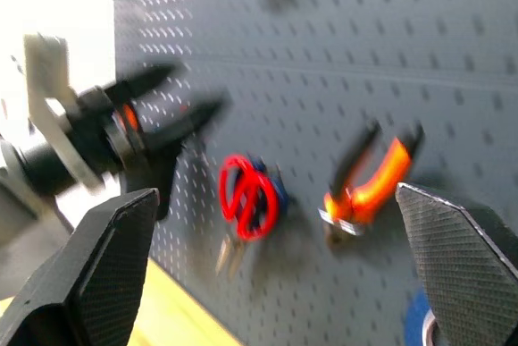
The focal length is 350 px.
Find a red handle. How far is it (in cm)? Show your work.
Pixel: (254, 181)
Edges: (239, 155), (256, 238)
Size in the image = sqrt((256 - 239)**2 + (238 - 155)**2) = 85 px
Physical size ~ 9.1 cm
Distance from the camera = focal length * physical size / size in the image = 350 * 9.1 / 85 = 37.5 cm
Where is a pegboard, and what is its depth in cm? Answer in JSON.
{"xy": [319, 47], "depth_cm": 31.7}
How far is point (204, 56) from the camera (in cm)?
45.2
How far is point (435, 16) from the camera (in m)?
0.242
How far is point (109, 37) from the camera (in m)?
0.664
